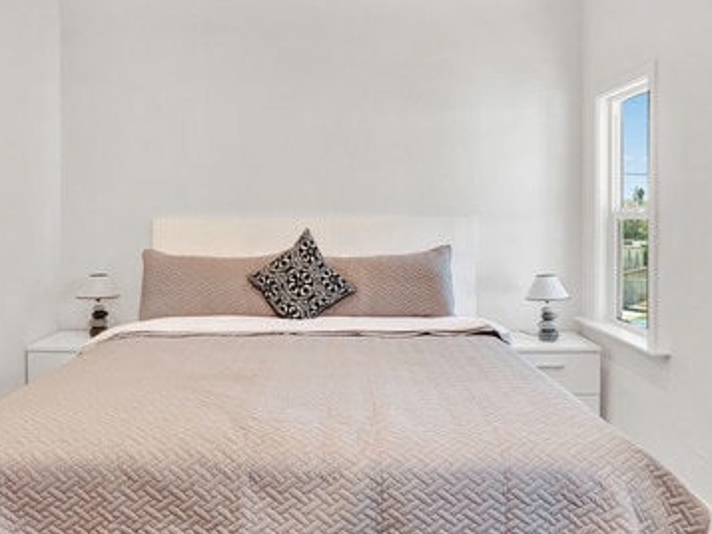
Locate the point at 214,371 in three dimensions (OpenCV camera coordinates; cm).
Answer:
(-47, 34, 229)

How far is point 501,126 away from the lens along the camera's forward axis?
13.2 feet

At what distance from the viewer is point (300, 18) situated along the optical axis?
3845mm

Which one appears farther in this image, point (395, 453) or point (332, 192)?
point (332, 192)

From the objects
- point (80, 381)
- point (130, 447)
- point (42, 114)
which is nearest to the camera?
point (130, 447)

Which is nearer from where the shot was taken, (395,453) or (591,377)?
(395,453)

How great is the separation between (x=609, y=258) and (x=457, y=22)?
1.50m

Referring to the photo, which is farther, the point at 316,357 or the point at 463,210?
the point at 463,210

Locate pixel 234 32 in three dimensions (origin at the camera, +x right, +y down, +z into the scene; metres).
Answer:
(-0.69, -1.32, 3.84)

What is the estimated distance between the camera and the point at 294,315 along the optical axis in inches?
131

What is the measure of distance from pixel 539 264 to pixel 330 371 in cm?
209

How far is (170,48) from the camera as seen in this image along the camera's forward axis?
150 inches

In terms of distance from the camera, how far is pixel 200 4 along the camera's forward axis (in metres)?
3.76

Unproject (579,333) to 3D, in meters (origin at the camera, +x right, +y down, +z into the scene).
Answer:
(1.18, 0.35, 4.02)

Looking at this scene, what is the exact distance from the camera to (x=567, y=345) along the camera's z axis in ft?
12.0

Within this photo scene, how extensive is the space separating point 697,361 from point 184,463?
7.03ft

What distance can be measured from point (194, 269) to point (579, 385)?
6.41ft

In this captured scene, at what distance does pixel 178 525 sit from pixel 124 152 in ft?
9.04

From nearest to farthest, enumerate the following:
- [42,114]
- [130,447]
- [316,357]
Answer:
1. [130,447]
2. [316,357]
3. [42,114]

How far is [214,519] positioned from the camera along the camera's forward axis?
1554mm

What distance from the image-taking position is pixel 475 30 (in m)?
3.95

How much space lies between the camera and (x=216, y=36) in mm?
3834

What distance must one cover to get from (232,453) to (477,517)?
0.55m
